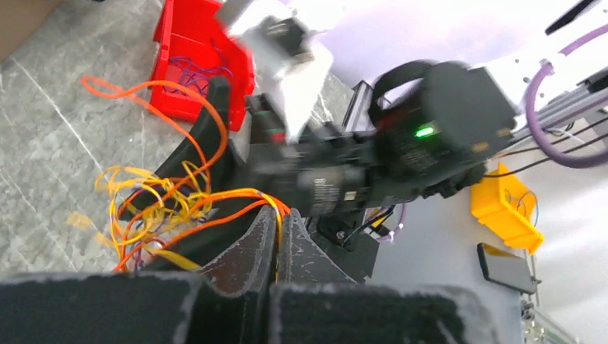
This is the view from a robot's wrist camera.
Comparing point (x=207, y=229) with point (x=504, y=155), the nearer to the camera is point (x=207, y=229).
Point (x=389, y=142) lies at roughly 20.8 cm from the camera.
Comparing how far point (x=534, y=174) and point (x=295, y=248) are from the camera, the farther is point (x=534, y=174).
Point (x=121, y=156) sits 40.9 cm from the camera.
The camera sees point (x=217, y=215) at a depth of 18.2 cm.
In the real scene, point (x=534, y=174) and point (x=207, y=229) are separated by 103.0 cm, point to point.
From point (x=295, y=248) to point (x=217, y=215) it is 9.5 cm.
